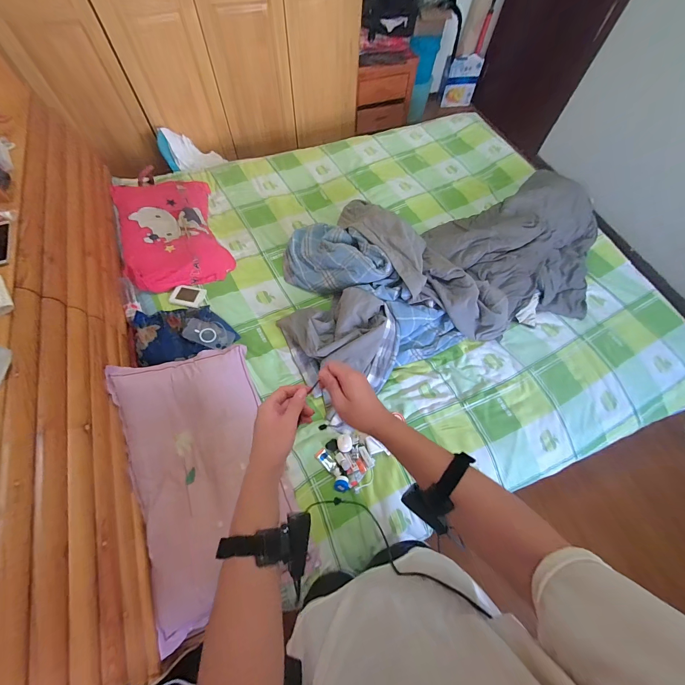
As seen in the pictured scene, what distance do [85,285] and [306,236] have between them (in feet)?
2.574

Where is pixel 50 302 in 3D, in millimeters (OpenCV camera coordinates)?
(-802, -110, 859)

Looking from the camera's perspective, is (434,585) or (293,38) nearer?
(434,585)

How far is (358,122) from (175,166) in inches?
48.68

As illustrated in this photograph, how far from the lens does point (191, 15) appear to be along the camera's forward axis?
137.7cm

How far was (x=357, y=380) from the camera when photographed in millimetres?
471

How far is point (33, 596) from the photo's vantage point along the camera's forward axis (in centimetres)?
55.8

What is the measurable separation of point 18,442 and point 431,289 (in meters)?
1.232

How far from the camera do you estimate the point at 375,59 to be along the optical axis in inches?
78.17

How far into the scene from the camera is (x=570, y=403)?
3.776 ft

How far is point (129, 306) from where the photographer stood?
115.3 cm

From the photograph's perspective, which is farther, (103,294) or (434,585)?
(103,294)

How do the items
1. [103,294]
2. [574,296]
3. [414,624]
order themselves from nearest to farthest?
[414,624]
[103,294]
[574,296]

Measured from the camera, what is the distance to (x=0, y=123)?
1.053 meters

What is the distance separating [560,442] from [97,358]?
1513 millimetres

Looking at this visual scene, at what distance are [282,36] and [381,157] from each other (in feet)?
2.410

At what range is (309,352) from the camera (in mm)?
1076

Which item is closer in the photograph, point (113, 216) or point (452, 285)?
point (452, 285)

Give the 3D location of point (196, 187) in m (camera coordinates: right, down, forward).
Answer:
(-0.703, -0.749, 1.509)

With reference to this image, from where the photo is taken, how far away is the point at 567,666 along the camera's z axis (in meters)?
0.272

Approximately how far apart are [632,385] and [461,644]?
128.2cm

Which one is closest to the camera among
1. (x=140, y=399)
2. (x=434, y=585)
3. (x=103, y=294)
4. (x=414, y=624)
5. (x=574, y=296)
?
(x=414, y=624)

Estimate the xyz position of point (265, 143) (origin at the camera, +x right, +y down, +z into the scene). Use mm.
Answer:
(-486, -1250, 1963)
